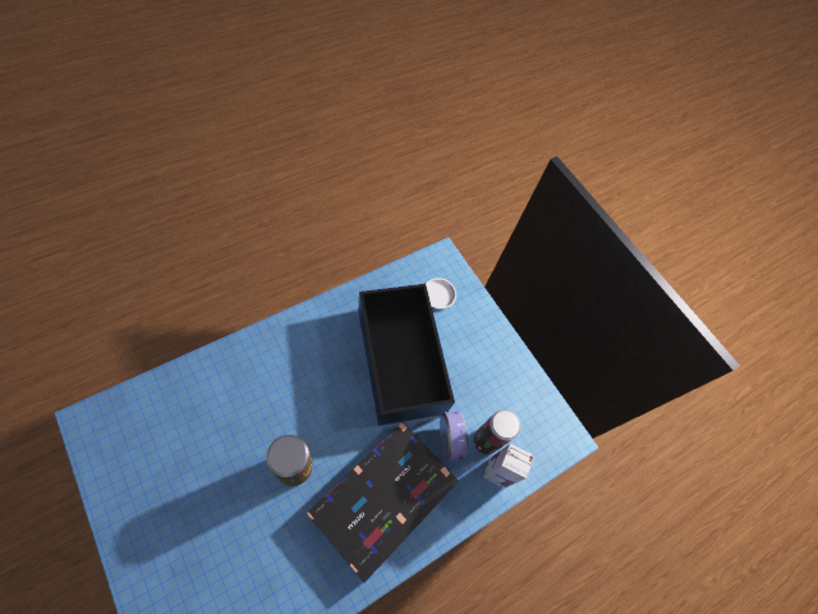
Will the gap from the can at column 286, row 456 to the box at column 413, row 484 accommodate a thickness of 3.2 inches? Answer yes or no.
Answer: no
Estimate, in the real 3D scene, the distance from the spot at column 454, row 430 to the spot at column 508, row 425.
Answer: roughly 3.8 inches
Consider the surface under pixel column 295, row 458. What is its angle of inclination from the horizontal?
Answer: roughly 1 degree
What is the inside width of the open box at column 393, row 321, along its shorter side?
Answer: roughly 4.8 inches
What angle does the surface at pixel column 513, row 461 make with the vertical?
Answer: roughly 89 degrees
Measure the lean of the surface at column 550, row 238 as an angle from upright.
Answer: roughly 0 degrees
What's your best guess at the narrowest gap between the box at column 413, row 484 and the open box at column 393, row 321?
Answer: roughly 0.3 inches
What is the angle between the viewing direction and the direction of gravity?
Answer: roughly 27 degrees
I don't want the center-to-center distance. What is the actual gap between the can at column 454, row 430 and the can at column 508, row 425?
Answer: roughly 1.1 inches
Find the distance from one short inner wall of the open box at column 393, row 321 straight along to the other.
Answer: roughly 9.3 inches
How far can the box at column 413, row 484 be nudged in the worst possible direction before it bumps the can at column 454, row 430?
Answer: roughly 0.4 inches
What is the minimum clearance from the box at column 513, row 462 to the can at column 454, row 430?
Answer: roughly 1.9 inches
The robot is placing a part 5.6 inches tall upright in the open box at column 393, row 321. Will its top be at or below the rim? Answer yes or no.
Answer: no
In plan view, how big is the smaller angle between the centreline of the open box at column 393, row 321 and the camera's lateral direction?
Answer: roughly 78 degrees
